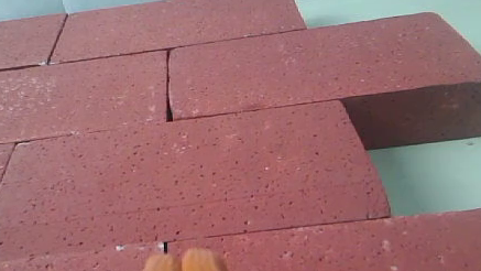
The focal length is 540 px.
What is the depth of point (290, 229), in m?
0.294
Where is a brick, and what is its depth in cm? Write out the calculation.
Position in the image: (258, 11)
Edges: (60, 39), (295, 5)
Apparent span = √((295 - 60)² + (39 - 5)²) = 237 px
Actual span ≈ 23.3 cm
Distance = focal length × actual span / apparent span = 540 × 23.3 / 237 = 53.1 cm
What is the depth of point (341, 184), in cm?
31.8
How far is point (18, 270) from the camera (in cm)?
29.7
